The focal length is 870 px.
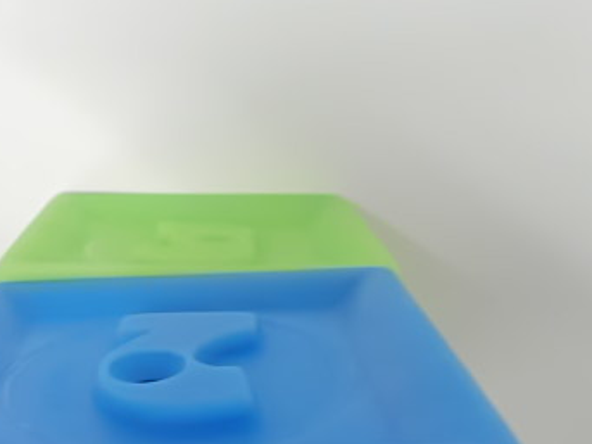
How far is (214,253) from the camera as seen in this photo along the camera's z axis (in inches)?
4.92

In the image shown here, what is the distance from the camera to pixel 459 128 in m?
0.164

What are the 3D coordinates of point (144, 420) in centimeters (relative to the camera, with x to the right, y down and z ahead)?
(-1.4, 1.8, 7.7)

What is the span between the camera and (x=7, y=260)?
11.4 centimetres

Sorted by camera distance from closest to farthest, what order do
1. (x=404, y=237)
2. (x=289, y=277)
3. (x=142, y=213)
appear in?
(x=289, y=277), (x=142, y=213), (x=404, y=237)

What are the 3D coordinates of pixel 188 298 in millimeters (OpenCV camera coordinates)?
(-13, 9, 107)

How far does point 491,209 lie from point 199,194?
0.054 meters

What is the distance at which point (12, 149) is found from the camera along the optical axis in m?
0.156

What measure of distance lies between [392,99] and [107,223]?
0.185ft

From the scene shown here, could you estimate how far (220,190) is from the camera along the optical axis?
0.161m

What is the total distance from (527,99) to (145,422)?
0.110 m

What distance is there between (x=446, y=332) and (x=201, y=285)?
0.247 feet

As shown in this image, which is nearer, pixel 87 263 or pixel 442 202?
pixel 87 263

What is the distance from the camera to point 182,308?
106mm

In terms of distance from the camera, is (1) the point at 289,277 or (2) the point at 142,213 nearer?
(1) the point at 289,277

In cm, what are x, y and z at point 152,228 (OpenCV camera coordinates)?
(-2.3, 0.1, 13.8)

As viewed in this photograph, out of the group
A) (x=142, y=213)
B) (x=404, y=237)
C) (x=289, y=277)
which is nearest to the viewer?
(x=289, y=277)

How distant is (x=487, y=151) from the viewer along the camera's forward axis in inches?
6.49

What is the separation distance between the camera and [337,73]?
159mm

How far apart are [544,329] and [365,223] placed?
0.140ft

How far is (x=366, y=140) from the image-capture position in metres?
0.162

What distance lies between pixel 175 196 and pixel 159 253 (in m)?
0.037

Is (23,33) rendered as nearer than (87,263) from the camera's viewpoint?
No
